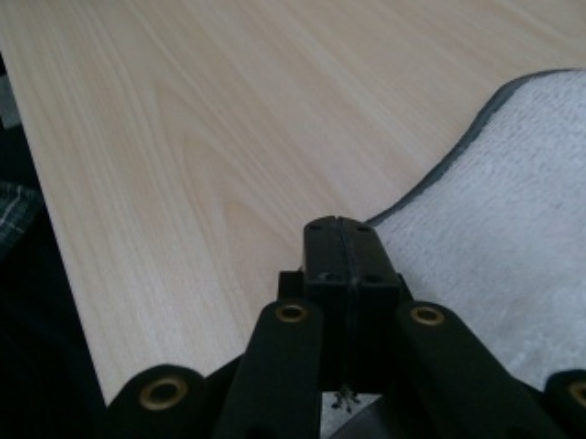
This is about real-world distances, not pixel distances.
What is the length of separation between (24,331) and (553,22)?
30.9 centimetres

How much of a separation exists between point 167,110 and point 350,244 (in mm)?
138

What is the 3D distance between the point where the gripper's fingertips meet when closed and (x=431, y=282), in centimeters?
4.4

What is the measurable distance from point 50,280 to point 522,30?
27.7 cm

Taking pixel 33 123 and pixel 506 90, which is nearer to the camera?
pixel 506 90

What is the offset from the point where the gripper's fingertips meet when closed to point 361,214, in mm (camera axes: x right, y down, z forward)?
(16, -8, 36)

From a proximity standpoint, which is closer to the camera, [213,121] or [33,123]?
[213,121]

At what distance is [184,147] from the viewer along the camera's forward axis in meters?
0.179

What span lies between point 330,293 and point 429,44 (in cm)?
15.1

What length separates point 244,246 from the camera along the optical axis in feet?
0.495

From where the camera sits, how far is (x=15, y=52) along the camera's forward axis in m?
0.237

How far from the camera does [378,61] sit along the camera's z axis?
7.13 inches

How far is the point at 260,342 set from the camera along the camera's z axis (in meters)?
0.062

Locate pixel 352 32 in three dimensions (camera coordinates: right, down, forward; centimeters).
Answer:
(2.9, -9.1, 19.2)

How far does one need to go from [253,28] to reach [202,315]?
0.150 meters

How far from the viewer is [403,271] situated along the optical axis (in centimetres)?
13.6

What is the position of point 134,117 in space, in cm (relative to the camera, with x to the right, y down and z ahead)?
(-7.7, -4.9, 19.3)

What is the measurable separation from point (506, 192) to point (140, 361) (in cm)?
14.2

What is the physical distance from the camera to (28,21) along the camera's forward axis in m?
0.251

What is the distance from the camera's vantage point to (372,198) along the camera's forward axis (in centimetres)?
15.0

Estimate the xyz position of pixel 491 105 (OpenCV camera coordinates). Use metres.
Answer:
(0.080, -0.046, 0.159)

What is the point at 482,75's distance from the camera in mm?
167

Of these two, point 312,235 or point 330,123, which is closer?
point 312,235

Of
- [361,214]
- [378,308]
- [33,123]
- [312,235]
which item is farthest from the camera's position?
[33,123]

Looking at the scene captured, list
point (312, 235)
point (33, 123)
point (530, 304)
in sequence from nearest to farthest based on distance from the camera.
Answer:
point (312, 235) → point (530, 304) → point (33, 123)

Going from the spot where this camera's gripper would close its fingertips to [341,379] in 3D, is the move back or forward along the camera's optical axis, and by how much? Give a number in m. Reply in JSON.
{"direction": "back", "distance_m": 0.035}

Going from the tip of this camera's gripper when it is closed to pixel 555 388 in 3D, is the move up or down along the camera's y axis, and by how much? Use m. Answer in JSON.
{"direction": "down", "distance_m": 0.017}
